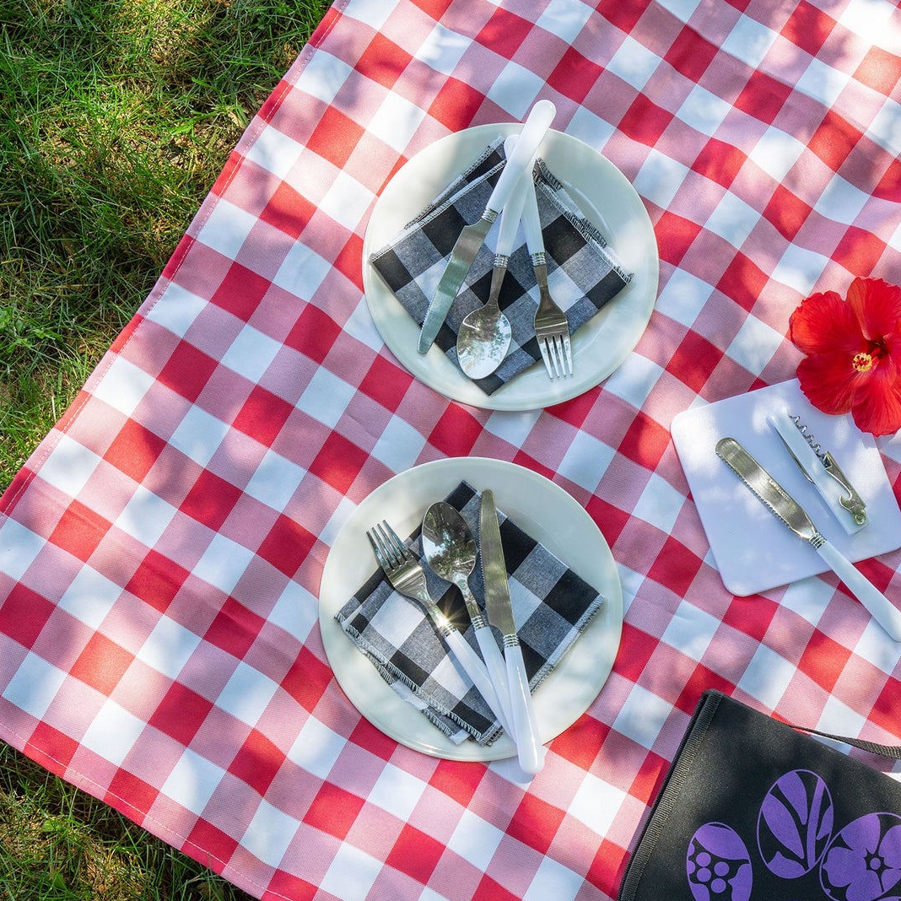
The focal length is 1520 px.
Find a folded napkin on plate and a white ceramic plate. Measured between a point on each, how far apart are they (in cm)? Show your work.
Folded napkin on plate: at (425, 651), depth ≈ 114.6 cm
White ceramic plate: at (530, 516), depth ≈ 115.7 cm
Gap across the image ≈ 13.0 cm
Depth gap = 115.7 - 114.6 = 1.1 cm
Distance = √(gap across the image² + depth gap²) = √(13.0² + 1.1²) = 13.0 cm
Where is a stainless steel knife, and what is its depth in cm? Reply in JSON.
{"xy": [508, 631], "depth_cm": 113.0}
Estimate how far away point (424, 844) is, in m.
1.155
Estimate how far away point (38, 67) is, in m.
1.298
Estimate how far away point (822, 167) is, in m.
1.222
